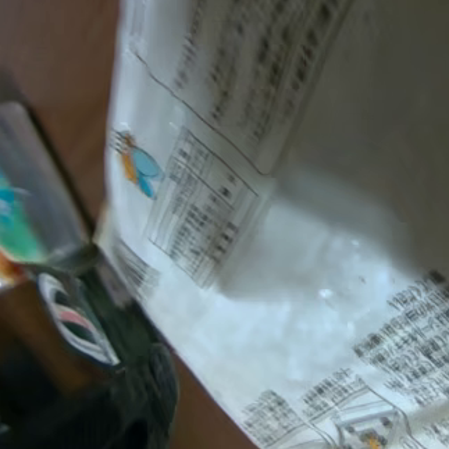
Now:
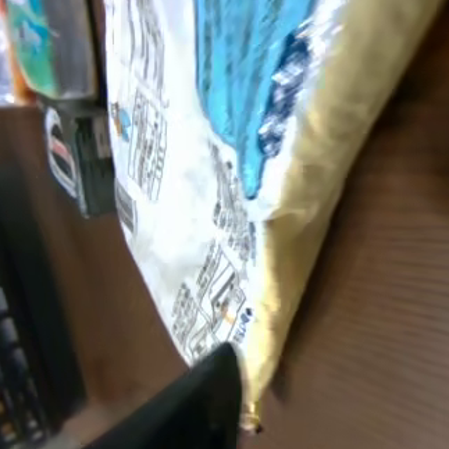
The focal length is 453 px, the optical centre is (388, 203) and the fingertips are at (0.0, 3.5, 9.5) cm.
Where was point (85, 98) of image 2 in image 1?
[80, 248]
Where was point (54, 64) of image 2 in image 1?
[33, 225]
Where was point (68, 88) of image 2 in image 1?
[57, 244]
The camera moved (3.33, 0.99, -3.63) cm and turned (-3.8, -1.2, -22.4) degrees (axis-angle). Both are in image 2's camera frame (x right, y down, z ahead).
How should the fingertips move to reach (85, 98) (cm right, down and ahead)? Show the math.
Match in image 1: (80, 248)
Lens distortion: small
With the camera's turn undone = (80, 248) rotated by (3.8, 1.2, 22.4) degrees = (104, 101)
Disparity in x = 104 - 85 = 19 px
Pixels from centre = 104 - 388 = -284 px
Depth = (focal length * move right - pixels from centre * move ahead) / disparity = (453 * 3.33 - (-284) * (-3.63)) / 19 = (1508.49 - 1030.92) / 19 = 477.57 / 19 = 25.1 cm
Right of the camera ≈ -17.0 cm
Down from the camera ≈ -6.0 cm
Offset = (right, down, depth) - fingertips = (-17.0, -6.0, 25.1) - (0.0, 3.5, 9.5) = (-17.0, -9.5, 15.6) cm
Would the fingertips close on that exact spot? no
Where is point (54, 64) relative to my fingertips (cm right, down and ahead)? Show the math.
Match in image 1: (33, 225)
Lens distortion: small
With the camera's turn undone = (33, 225) rotated by (3.8, 1.2, 22.4) degrees = (69, 61)
Disparity in x = 69 - 54 = 15 px
Pixels from centre = 69 - 388 = -319 px
Depth = (focal length * move right - pixels from centre * move ahead) / disparity = (453 * 3.33 - (-319) * (-3.63)) / 15 = (1508.49 - 1157.97) / 15 = 350.52 / 15 = 23.4 cm
Right of the camera ≈ -17.5 cm
Down from the camera ≈ -7.3 cm
Offset = (right, down, depth) - fingertips = (-17.5, -7.3, 23.4) - (0.0, 3.5, 9.5) = (-17.5, -10.8, 13.9) cm
Would the fingertips close on that exact spot? no
